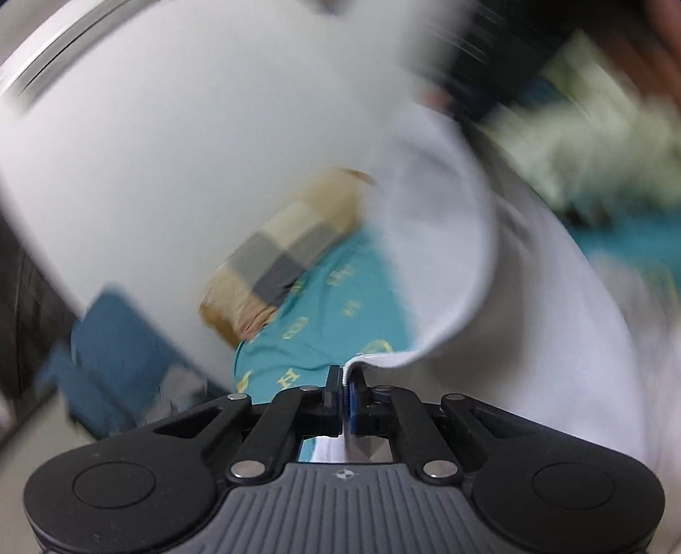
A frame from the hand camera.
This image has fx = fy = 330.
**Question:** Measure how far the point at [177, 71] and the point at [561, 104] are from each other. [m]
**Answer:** Approximately 1.511 m

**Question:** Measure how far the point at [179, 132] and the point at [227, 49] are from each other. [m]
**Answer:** Approximately 0.474 m

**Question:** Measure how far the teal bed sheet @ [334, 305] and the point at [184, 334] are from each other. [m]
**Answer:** Approximately 0.864 m

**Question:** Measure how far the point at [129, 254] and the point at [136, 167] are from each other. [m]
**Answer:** Approximately 0.370 m

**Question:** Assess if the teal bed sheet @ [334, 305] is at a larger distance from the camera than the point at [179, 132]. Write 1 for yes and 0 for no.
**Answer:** 0

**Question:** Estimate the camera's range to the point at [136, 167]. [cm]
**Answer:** Approximately 114.9 cm

